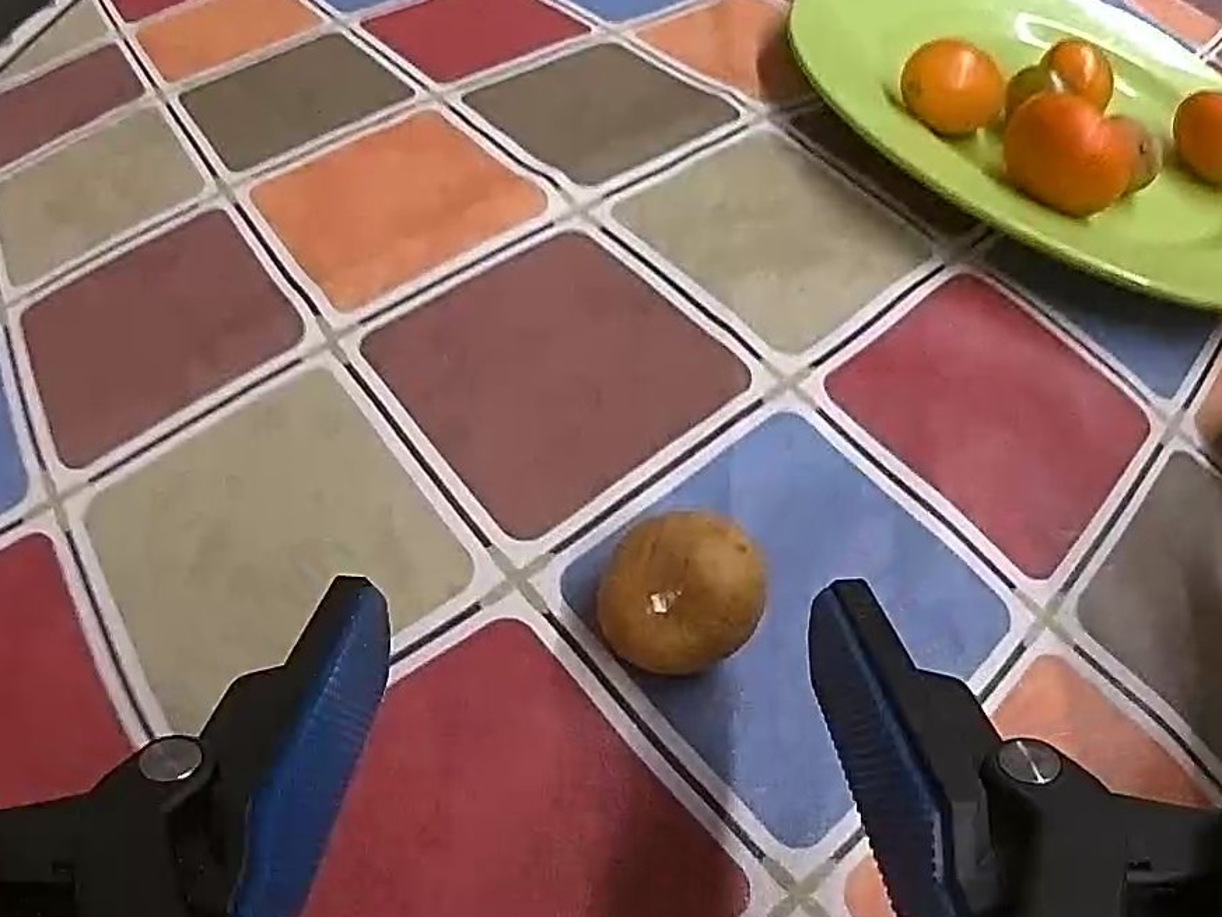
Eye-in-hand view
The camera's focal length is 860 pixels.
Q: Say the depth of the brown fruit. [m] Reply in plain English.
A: The depth of the brown fruit is 0.133 m.
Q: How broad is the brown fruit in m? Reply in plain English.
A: The width of the brown fruit is 0.028 m.
